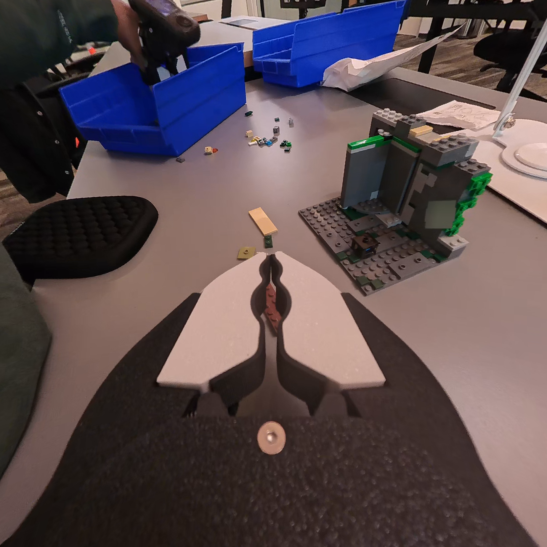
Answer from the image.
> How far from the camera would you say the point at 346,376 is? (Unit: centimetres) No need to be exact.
The camera is 7 cm from the point at 346,376.
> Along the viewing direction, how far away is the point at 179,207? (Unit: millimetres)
It's 311 mm away.
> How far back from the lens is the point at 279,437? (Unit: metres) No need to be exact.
I'd say 0.05 m.
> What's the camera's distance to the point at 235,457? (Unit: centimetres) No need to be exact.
It's 5 cm away.
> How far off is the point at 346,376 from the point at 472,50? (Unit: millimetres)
roughly 4905 mm
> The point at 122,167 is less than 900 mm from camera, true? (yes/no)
yes
